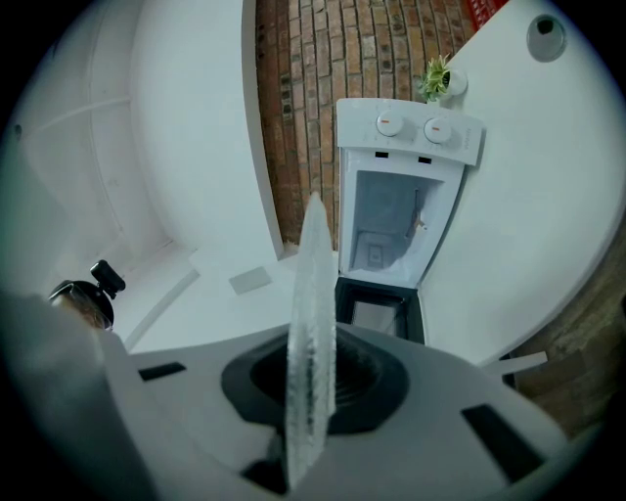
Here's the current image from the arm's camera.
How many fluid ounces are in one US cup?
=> There are 8 US fluid ounces in one US cup.
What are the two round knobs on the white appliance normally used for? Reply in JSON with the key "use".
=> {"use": "adjusting the appliance's settings"}
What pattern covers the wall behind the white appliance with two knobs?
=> Brick pattern
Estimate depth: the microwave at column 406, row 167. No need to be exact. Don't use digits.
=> Nine inches
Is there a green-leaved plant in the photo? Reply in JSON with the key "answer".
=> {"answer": "yes"}
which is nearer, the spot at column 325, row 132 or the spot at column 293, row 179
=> The spot at column 325, row 132
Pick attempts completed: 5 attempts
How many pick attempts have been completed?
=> 5 attempts
